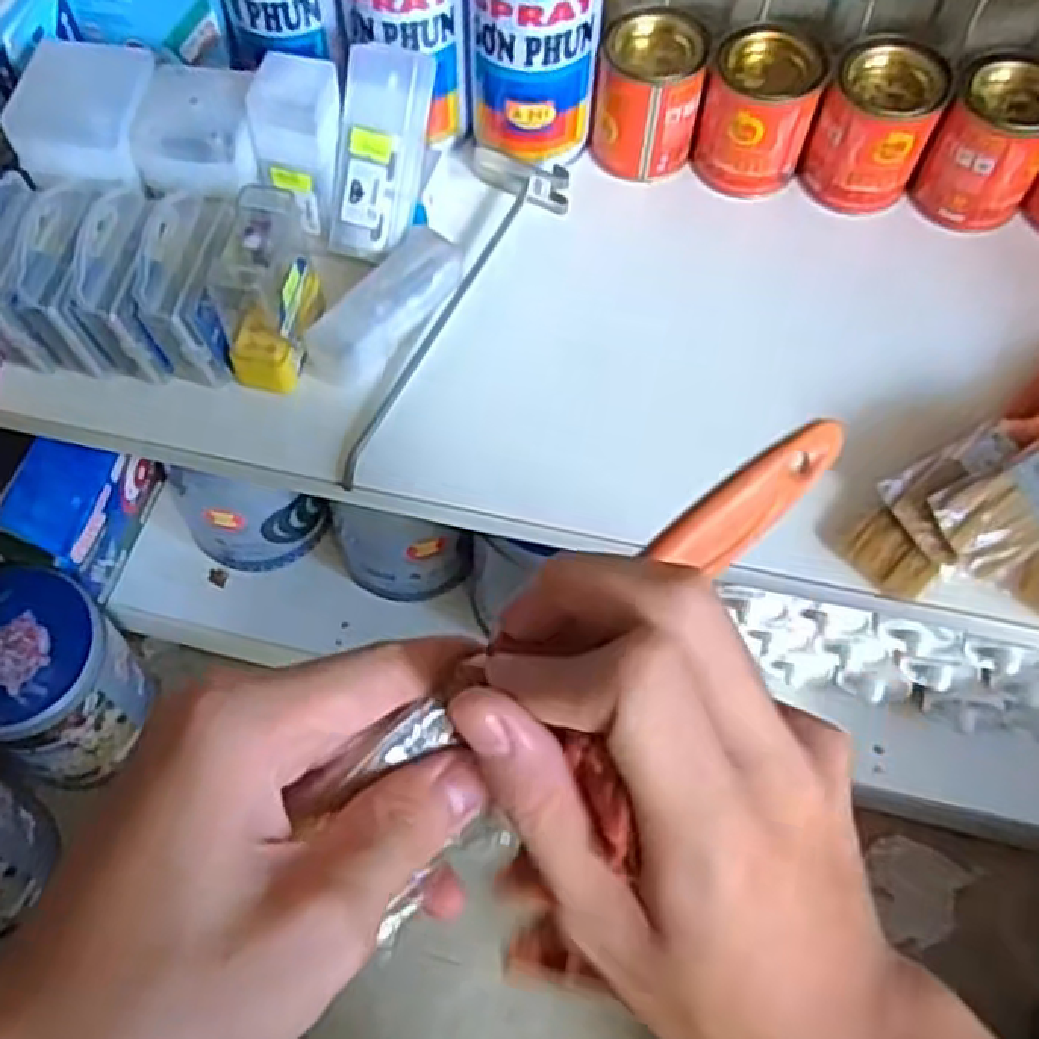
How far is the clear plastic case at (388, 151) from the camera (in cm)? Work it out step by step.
Opposite edges: (393, 45), (368, 260)
Real span ≈ 10.8 cm
Span in pixels = √((393 - 368)² + (260 - 45)²) = 216 px
Focal length ≈ 1030 px
Distance from the camera = focal length × real span / span in pixels = 1030 × 10.8 / 216 = 51.5 cm
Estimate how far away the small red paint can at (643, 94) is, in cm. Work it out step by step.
Opposite edges: (663, 7), (633, 182)
Real span ≈ 9.3 cm
Span in pixels = √((663 - 633)² + (182 - 7)²) = 178 px
Distance from the camera = focal length × real span / span in pixels = 1030 × 9.3 / 178 = 53.8 cm
